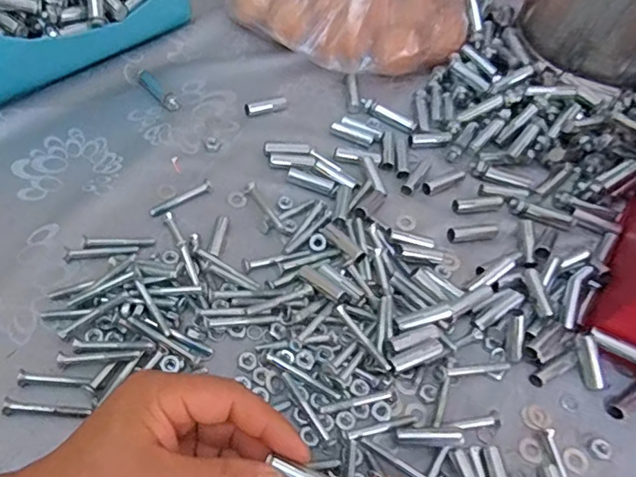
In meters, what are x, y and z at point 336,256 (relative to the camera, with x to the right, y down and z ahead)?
(0.011, 0.015, 0.437)

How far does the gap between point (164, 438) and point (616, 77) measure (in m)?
0.548

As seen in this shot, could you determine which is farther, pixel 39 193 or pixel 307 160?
pixel 307 160

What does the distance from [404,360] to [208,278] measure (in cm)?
14.8

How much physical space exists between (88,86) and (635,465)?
51.8cm

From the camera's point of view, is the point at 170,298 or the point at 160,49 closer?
the point at 170,298

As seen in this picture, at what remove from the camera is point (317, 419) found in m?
0.354

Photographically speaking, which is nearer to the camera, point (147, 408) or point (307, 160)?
point (147, 408)

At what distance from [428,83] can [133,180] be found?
309 millimetres

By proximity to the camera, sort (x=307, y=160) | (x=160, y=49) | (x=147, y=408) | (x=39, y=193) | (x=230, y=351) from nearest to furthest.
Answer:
(x=147, y=408)
(x=230, y=351)
(x=39, y=193)
(x=307, y=160)
(x=160, y=49)

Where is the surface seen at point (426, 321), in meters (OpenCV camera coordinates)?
(0.072, 0.060, 0.404)

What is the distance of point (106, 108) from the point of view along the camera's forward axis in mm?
479

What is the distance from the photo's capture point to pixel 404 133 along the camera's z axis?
0.538m

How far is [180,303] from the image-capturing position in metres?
0.376

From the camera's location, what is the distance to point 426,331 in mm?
399

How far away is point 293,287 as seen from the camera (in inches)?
16.06

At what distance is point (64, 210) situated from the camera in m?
0.406

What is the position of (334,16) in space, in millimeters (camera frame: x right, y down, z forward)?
(10, -205, 540)

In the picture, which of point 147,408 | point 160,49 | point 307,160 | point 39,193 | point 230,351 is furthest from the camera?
point 160,49

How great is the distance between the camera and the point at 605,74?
0.596m

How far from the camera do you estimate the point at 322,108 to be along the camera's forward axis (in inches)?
21.22

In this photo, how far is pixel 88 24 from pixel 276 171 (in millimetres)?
192

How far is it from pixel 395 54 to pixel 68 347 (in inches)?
15.82
